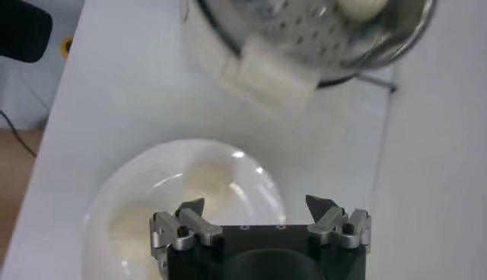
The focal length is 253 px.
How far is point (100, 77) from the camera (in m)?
0.364
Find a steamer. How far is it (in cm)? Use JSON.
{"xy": [304, 38], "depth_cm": 31.4}
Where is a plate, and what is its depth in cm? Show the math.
Pixel: (107, 198)
Endpoints: (82, 247), (260, 165)
Size in pixels = √((260 - 82)² + (247 - 165)²) = 196 px
Physical size ≈ 27.1 cm
Depth = focal length · physical size / size in pixels = 253 · 27.1 / 196 = 35.0 cm
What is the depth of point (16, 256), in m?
0.328
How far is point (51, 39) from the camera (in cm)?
77.4
